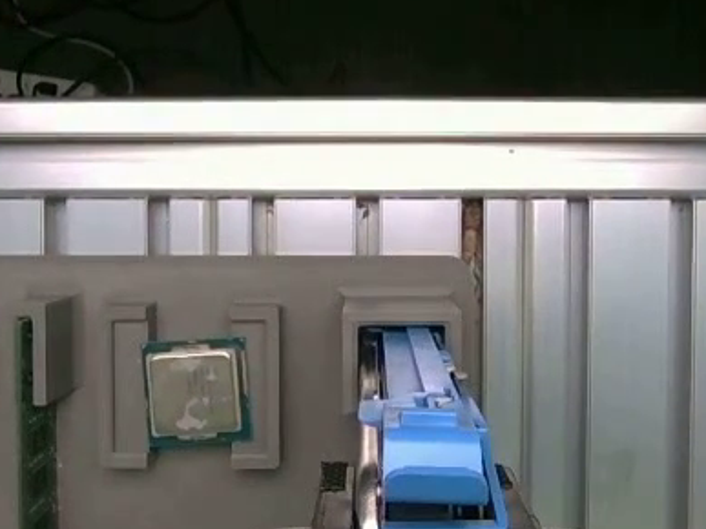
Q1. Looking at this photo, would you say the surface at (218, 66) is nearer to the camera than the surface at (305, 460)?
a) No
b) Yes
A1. a) No

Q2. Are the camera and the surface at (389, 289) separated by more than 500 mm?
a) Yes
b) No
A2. b) No

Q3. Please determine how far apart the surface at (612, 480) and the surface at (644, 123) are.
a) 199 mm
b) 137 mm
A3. b) 137 mm

